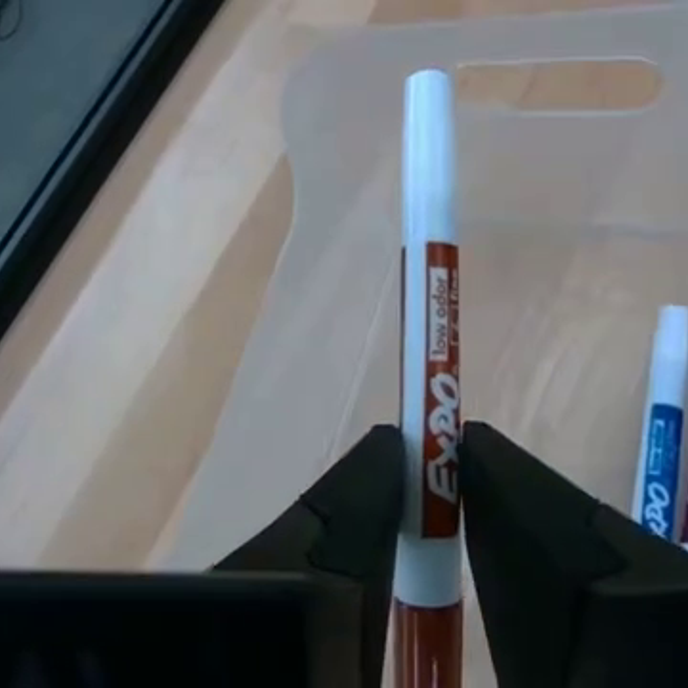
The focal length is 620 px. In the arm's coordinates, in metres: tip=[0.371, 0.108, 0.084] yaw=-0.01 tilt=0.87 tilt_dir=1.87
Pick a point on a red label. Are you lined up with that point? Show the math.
Red label: at (444, 383)
Spot straight below the gripper: (429, 457)
Gap right in the picture ≈ 0.006 m
Gap up in the picture ≈ 0.008 m
Picture right, in the arm's axes = (cos(yaw), sin(yaw)) = (cos(-0.01), sin(-0.01)) = (1.000, -0.010)
Picture up, in the arm's axes = (-sin(yaw), cos(yaw)) = (0.010, 1.000)
Move = gap right * picture right + gap up * picture up = 0.006 * (1.000, -0.010) + 0.008 * (0.010, 1.000) = (0.006, 0.008) m
Goal = tip + move = (0.371, 0.108) + (0.006, 0.008) = (0.377, 0.116) m
Length of the move = sqrt(0.006^2 + 0.008^2) = 0.010 m
Lined up (within 0.02 m)? 0.010 < 0.02, so yes
